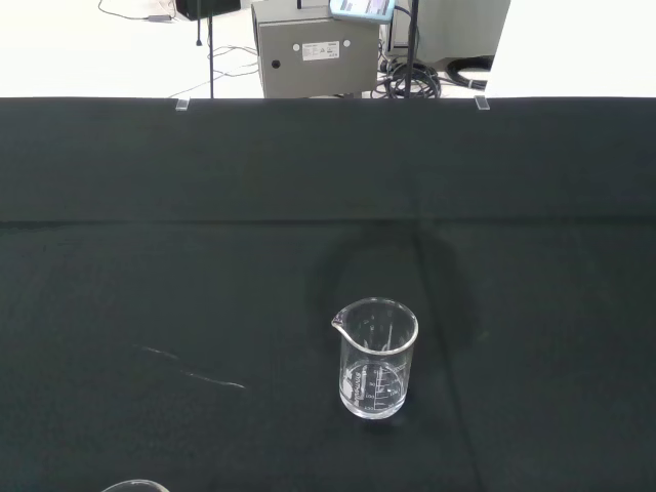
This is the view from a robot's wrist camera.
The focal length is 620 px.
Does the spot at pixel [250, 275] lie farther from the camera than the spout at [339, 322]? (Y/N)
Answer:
Y
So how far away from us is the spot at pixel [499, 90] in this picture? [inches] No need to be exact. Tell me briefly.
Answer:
The range from the camera to the spot at pixel [499, 90] is 85 inches.
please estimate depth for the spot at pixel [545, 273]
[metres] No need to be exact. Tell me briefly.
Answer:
Along the camera's viewing axis, the spot at pixel [545, 273] is 0.74 metres out.
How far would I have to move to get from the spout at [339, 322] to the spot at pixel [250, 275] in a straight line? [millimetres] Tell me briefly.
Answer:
The 3D distance between the spout at [339, 322] and the spot at pixel [250, 275] comes to 203 millimetres.
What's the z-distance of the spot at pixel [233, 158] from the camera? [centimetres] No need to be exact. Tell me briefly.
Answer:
The estimated depth of the spot at pixel [233, 158] from the camera is 92 centimetres.
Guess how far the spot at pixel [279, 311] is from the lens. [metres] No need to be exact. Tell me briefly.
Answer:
The spot at pixel [279, 311] appears at a camera distance of 0.69 metres.
